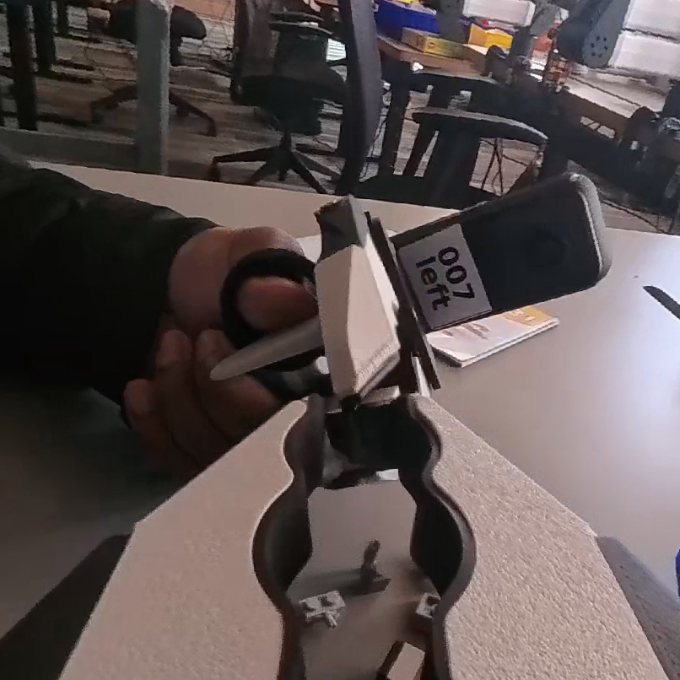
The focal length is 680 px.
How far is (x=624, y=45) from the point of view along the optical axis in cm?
124.7

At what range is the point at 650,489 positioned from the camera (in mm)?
342

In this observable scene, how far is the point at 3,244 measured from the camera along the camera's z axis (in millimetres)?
330

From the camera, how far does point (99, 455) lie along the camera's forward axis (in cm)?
30.4

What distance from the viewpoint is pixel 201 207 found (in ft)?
2.006

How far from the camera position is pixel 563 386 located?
42.7 cm
